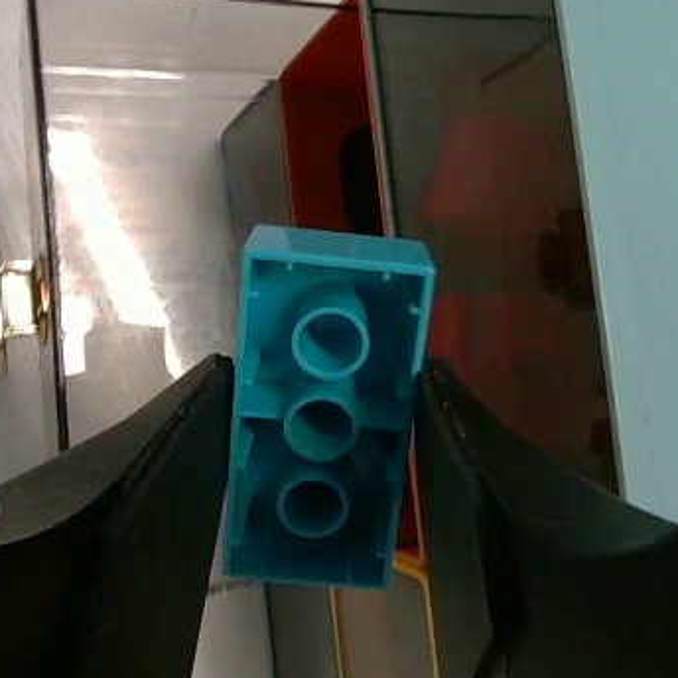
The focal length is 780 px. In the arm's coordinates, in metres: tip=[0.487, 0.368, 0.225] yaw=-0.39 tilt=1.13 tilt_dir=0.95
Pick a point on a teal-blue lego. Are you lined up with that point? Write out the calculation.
Teal-blue lego: pixel (336, 304)
Where the gripper would land if it went straight down: (322, 373)
Offset right in the picture ≈ -0.008 m
Offset up in the picture ≈ 0.010 m
Picture right, in the arm's axes = (cos(yaw), sin(yaw)) = (cos(-0.39), sin(-0.39)) = (0.925, -0.380)
Picture up, in the arm's axes = (-sin(yaw), cos(yaw)) = (0.380, 0.925)
Move = offset right × picture right + offset up × picture up = -0.008 × (0.925, -0.380) + 0.010 × (0.380, 0.925) = (-0.004, 0.012) m
Target = tip + move = (0.487, 0.368) + (-0.004, 0.012) = (0.483, 0.380) m
Length of the move = √((-0.004)² + 0.012²) = 0.013 m
Lined up (within 0.02 m)? 0.013 < 0.02, so yes
